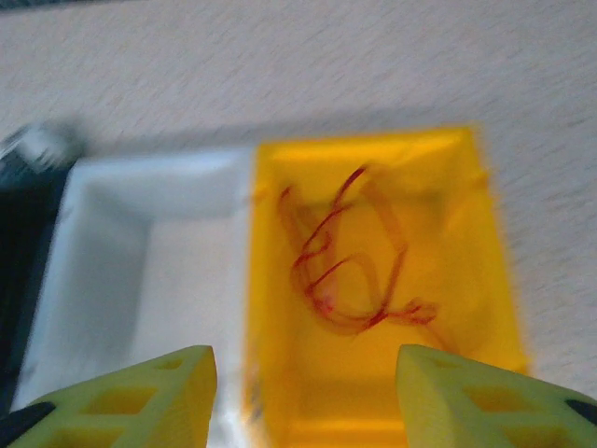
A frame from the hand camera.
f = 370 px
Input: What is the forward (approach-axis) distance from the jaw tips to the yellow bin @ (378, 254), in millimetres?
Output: Around 147 millimetres
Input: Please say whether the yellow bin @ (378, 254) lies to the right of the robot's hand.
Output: Yep
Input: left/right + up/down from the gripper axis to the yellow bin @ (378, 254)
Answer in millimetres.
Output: 51 millimetres right / 54 millimetres down
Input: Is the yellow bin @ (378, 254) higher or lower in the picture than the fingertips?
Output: Higher
